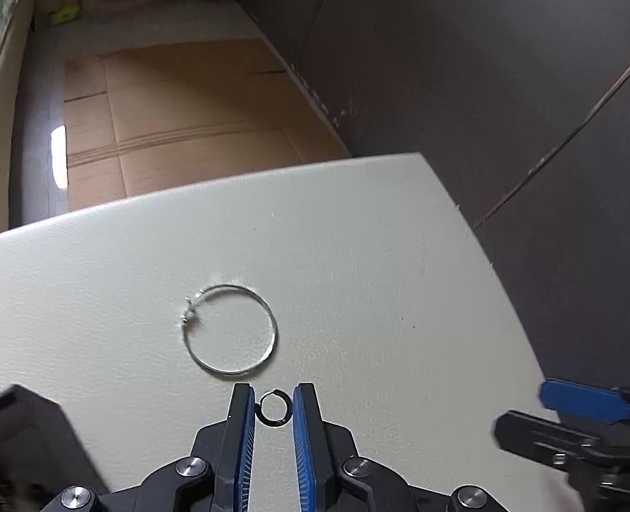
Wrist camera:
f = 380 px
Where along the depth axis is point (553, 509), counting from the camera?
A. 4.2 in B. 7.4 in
B

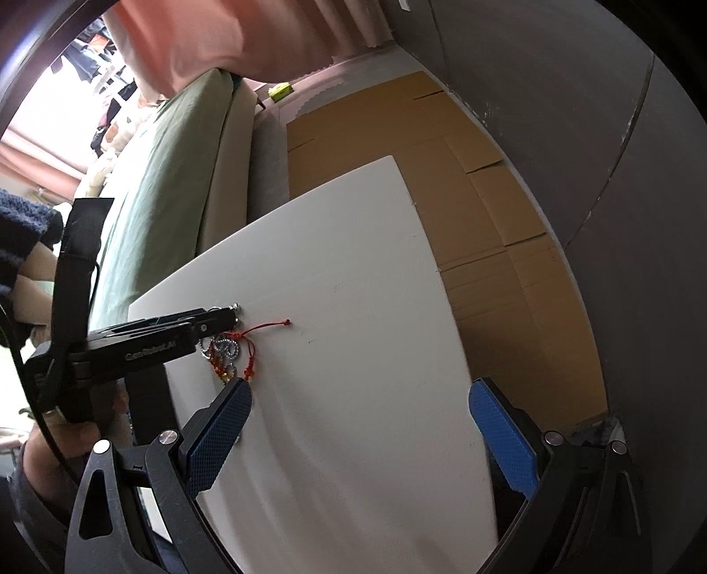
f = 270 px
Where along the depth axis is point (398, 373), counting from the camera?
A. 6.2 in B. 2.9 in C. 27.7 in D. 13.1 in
A

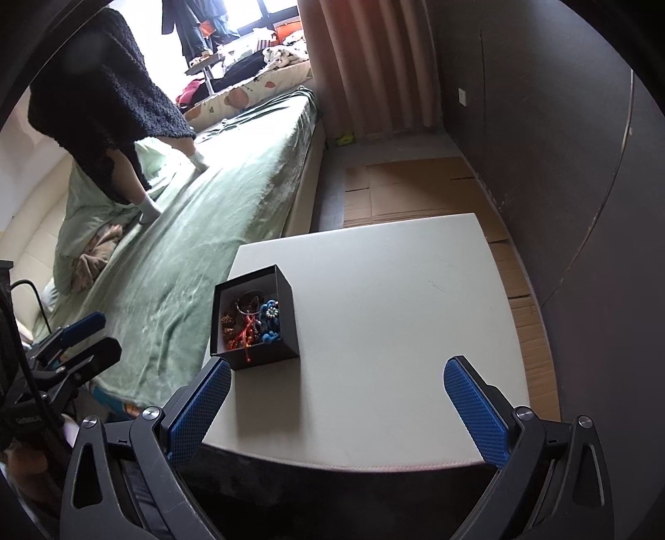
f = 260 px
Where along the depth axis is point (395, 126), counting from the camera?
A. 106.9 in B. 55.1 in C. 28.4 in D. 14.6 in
B

